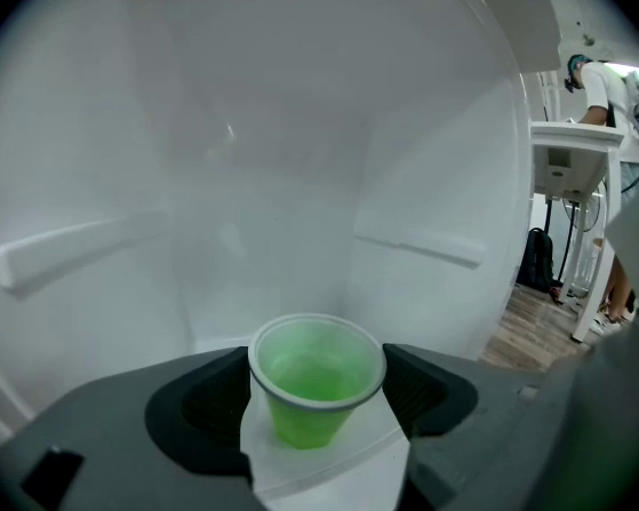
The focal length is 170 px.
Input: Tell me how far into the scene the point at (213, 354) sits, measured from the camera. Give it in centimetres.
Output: Estimated at 7.5 centimetres.
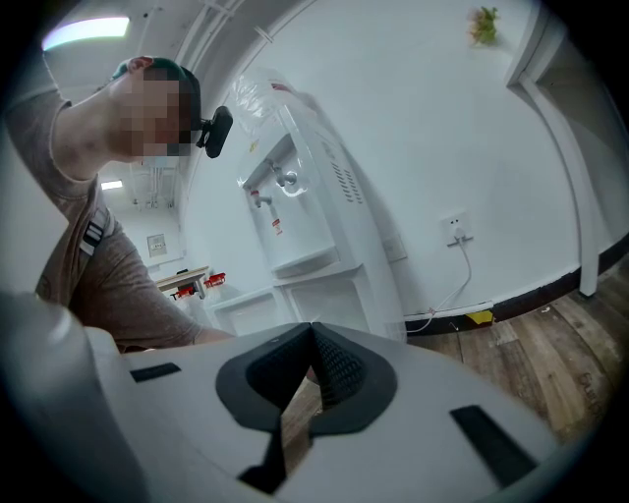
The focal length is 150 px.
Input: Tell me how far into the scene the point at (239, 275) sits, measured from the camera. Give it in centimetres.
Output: Estimated at 125.8 centimetres.
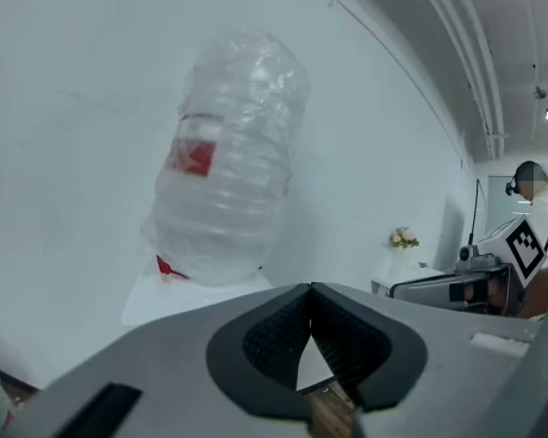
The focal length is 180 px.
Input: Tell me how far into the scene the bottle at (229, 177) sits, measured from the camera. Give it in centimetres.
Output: Estimated at 28.3 centimetres.
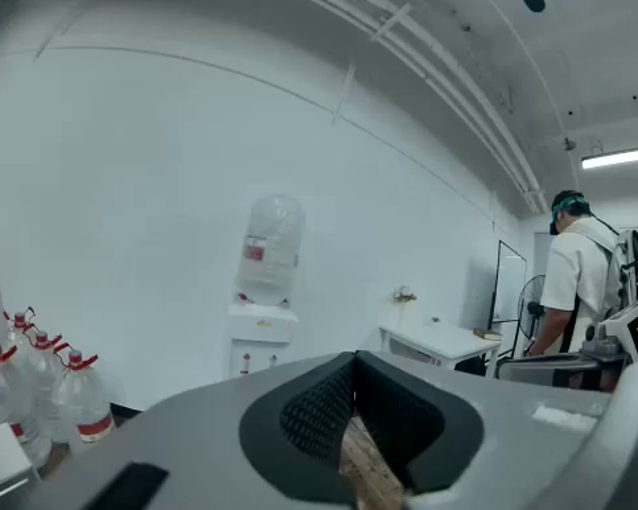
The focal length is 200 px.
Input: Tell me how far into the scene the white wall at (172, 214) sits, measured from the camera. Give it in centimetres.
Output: Estimated at 94.2 centimetres.
